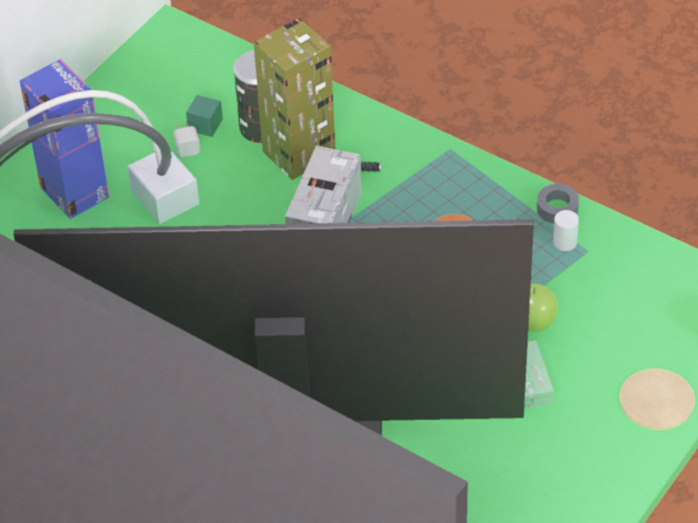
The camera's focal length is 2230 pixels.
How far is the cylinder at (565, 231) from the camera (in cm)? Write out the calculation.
Physical size ≈ 5.4 cm
Endpoints: (564, 250), (567, 210)
Apparent size = √((567 - 564)² + (250 - 210)²) = 40 px
Depth = focal length · physical size / apparent size = 2230 · 5.4 / 40 = 301.1 cm
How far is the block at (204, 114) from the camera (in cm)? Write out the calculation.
Physical size ≈ 4.7 cm
Endpoints: (196, 129), (213, 100)
Apparent size = √((213 - 196)² + (129 - 100)²) = 34 px
Depth = focal length · physical size / apparent size = 2230 · 4.7 / 34 = 308.3 cm
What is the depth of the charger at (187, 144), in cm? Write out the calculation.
Physical size ≈ 3.7 cm
Endpoints: (184, 128), (189, 154)
Apparent size = √((189 - 184)² + (154 - 128)²) = 26 px
Depth = focal length · physical size / apparent size = 2230 · 3.7 / 26 = 317.3 cm
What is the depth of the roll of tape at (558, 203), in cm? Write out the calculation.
Physical size ≈ 5.5 cm
Endpoints: (537, 203), (578, 203)
Apparent size = 578 - 537 = 41 px
Depth = focal length · physical size / apparent size = 2230 · 5.5 / 41 = 299.1 cm
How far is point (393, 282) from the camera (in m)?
2.446
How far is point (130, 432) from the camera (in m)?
2.279
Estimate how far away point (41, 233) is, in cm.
238.5
